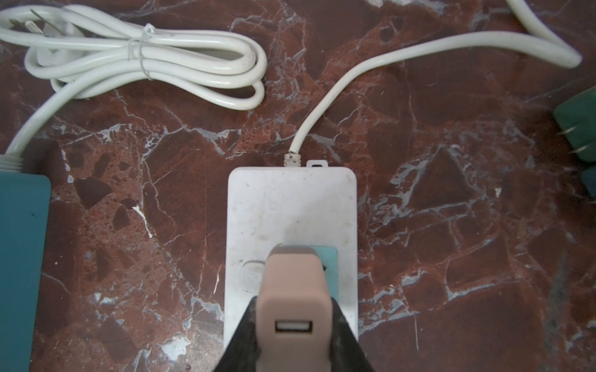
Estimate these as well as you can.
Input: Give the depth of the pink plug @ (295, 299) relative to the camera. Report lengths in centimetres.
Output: 7 centimetres
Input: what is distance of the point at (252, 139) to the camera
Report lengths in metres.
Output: 0.16 metres
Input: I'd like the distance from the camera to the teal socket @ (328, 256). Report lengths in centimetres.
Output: 12 centimetres
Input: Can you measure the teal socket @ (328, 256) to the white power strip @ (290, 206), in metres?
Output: 0.03 metres
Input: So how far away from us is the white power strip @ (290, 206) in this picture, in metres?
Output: 0.12 metres
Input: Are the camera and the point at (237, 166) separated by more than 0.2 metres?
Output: no
